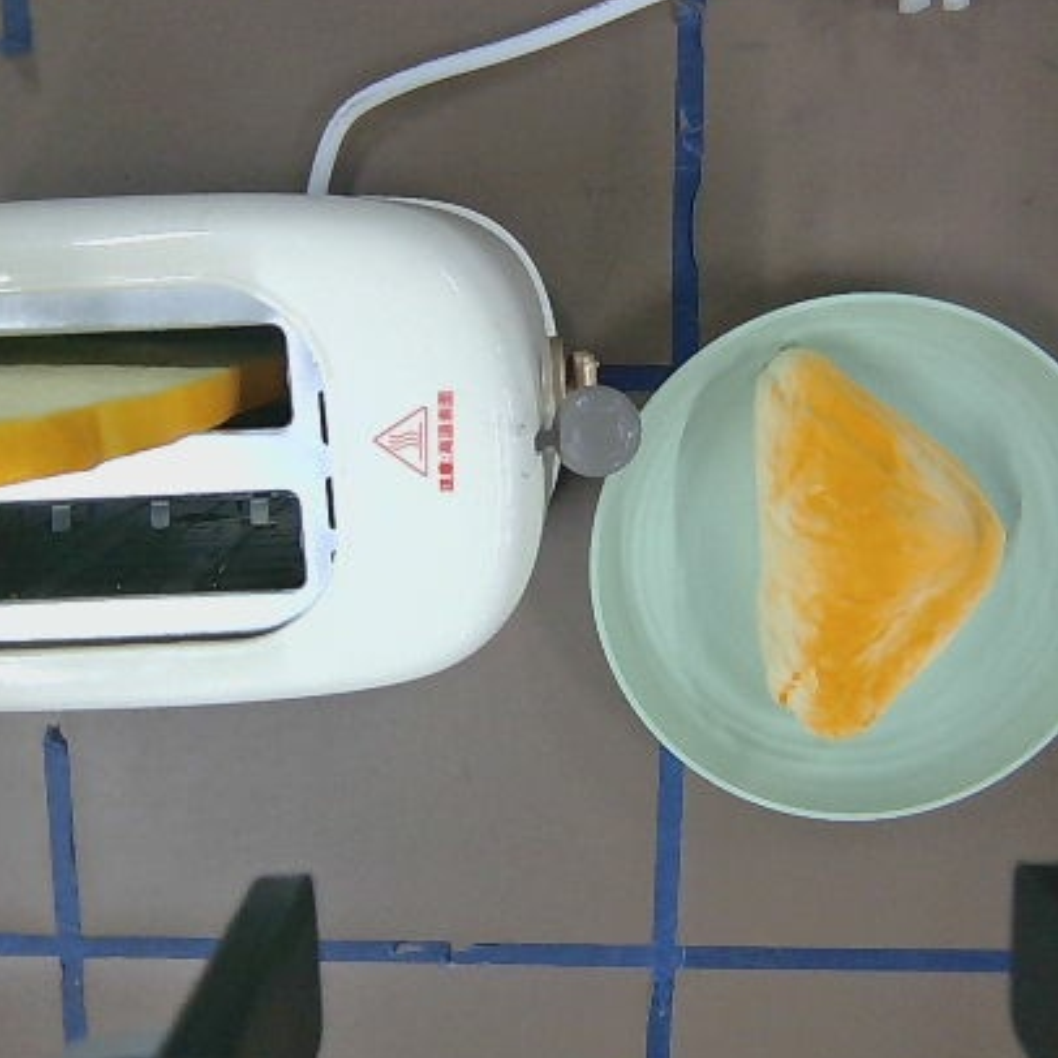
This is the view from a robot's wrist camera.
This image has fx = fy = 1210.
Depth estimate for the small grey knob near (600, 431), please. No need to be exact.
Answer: about 31 centimeters
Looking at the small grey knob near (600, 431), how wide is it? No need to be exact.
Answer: about 2 centimeters
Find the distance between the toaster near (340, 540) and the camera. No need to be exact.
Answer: about 30 centimeters
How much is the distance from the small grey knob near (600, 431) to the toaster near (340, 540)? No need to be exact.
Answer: about 7 centimeters
